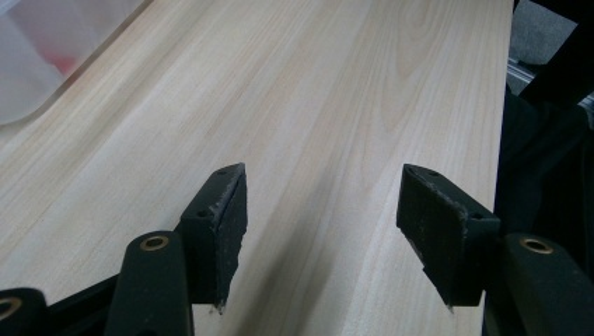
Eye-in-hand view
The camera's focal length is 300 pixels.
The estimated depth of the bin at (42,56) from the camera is 0.118 m.
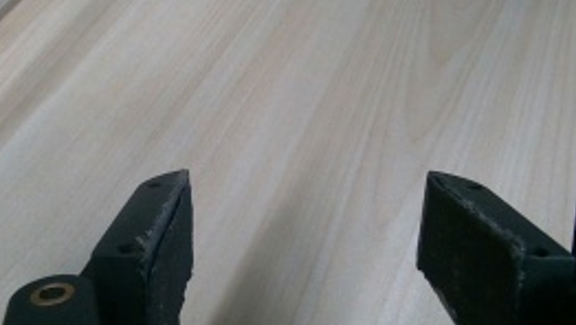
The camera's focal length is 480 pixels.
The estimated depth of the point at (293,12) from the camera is 0.199 m.
